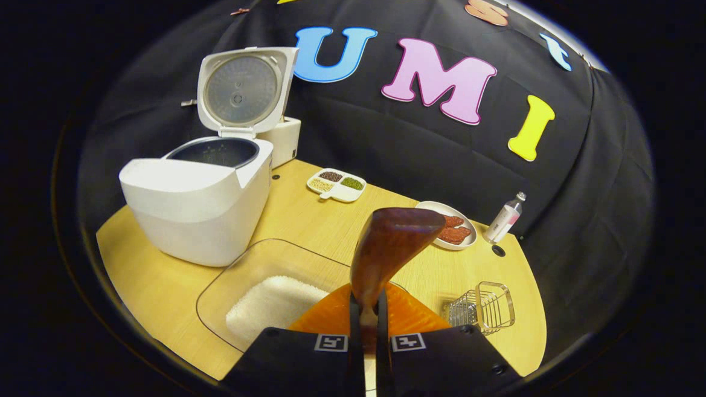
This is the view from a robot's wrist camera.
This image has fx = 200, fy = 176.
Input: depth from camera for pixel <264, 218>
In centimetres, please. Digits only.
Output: 40.7
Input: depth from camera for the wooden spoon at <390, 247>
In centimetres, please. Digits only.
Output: 8.5
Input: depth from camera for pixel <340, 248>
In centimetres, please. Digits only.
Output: 38.1
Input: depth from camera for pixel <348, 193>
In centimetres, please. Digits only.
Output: 56.2
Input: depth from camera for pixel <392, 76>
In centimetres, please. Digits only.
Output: 54.9
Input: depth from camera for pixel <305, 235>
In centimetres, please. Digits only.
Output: 39.2
